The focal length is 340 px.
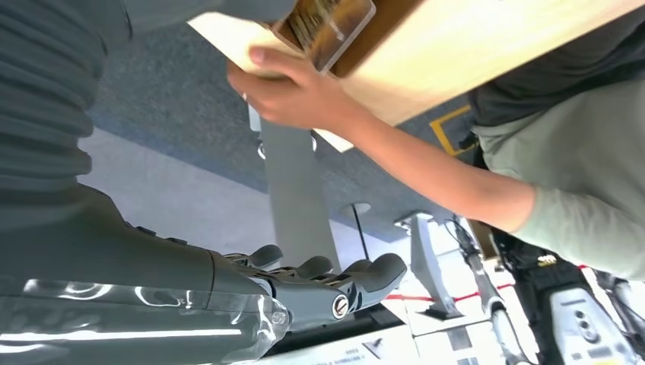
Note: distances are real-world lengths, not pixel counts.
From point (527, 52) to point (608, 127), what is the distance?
1.065 feet

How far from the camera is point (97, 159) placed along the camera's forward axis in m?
1.50

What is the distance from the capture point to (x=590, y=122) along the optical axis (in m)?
0.70

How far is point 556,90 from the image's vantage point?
78.3 centimetres

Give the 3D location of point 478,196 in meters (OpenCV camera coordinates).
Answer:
(0.227, 0.022, 0.496)

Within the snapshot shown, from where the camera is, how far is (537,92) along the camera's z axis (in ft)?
2.65

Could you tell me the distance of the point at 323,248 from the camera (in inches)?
44.61

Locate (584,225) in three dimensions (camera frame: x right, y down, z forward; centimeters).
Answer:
(40.8, 6.9, 52.5)

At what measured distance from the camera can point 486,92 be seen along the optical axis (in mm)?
886

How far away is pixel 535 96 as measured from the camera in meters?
0.82

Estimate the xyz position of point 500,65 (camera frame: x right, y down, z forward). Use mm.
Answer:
(267, -175, 507)

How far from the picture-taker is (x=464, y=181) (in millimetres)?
489

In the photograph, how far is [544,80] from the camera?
0.78m
